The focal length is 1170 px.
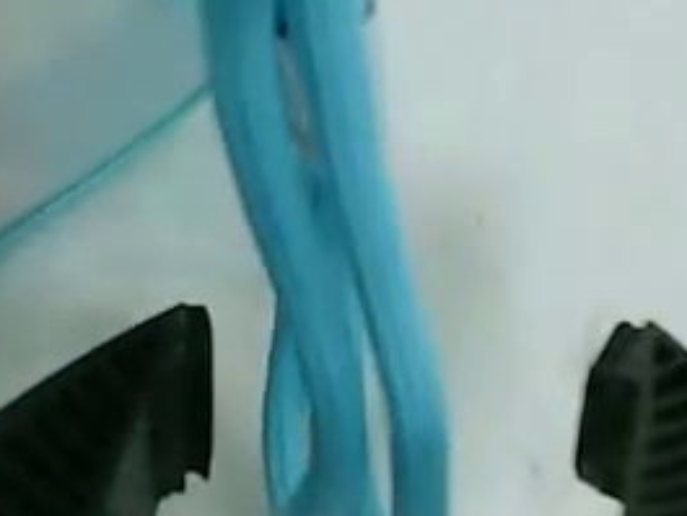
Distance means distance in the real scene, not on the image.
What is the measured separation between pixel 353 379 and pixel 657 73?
0.339 feet

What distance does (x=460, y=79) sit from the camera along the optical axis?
200 mm

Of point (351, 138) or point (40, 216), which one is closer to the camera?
point (351, 138)

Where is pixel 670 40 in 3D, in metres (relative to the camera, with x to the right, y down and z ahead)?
(0.056, -0.037, 0.201)

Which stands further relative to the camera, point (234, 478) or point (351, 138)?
point (234, 478)

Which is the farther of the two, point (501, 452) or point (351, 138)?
point (501, 452)

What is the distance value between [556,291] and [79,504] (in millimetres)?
103

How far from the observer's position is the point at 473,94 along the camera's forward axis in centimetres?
19.9

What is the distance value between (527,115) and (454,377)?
4.7 cm

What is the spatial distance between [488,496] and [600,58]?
0.252 feet

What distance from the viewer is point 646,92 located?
0.649 ft

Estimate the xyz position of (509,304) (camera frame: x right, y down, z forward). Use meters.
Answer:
(0.026, 0.007, 0.186)

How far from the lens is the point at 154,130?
0.204 meters

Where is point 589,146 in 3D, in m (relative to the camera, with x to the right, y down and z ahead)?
(0.041, -0.019, 0.195)

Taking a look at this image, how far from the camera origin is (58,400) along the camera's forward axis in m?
0.115

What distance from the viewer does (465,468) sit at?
17.8 cm

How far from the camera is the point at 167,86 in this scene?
20.3cm

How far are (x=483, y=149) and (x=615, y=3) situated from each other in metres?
0.036

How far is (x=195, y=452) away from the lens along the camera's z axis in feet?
0.424

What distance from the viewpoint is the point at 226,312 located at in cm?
19.0
